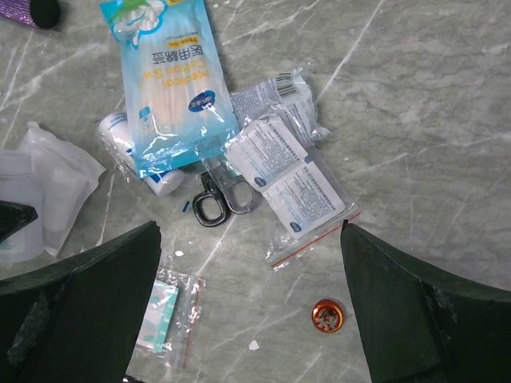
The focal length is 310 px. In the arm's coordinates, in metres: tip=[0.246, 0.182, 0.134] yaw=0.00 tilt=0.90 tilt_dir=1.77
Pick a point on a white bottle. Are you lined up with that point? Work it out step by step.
White bottle: at (24, 245)
Spot straight below the gripper: (290, 211)
Offset right in the image ≈ -0.262 m
Offset up in the image ≈ -0.037 m
Image right, in the arm's axes = (cos(yaw), sin(yaw)) = (cos(0.00), sin(0.00)) = (1.000, 0.000)
Image up, in the arm's axes = (-sin(yaw), cos(yaw)) = (0.000, 1.000)
Move = offset right × image right + offset up × image up = -0.262 × (1.000, 0.000) + (-0.037) × (0.000, 1.000) = (-0.262, -0.037) m
New position = tip + move = (0.246, 0.182) + (-0.262, -0.037) = (-0.016, 0.145) m
Distance to move = √((-0.262)² + (-0.037)²) = 0.265 m
Lined up (within 0.02 m)? 0.265 ≥ 0.02, so no
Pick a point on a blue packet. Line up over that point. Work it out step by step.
Blue packet: at (181, 119)
Spot straight below the gripper: (290, 211)
Offset right in the image ≈ -0.087 m
Offset up in the image ≈ 0.076 m
Image right, in the arm's axes = (cos(yaw), sin(yaw)) = (cos(0.00), sin(0.00)) = (1.000, 0.000)
Image up, in the arm's axes = (-sin(yaw), cos(yaw)) = (0.000, 1.000)
Move = offset right × image right + offset up × image up = -0.087 × (1.000, 0.000) + 0.076 × (0.000, 1.000) = (-0.087, 0.076) m
New position = tip + move = (0.246, 0.182) + (-0.087, 0.076) = (0.159, 0.258) m
Distance to move = √((-0.087)² + 0.076²) = 0.116 m
Lined up already (within 0.02 m)? 0.116 ≥ 0.02, so no
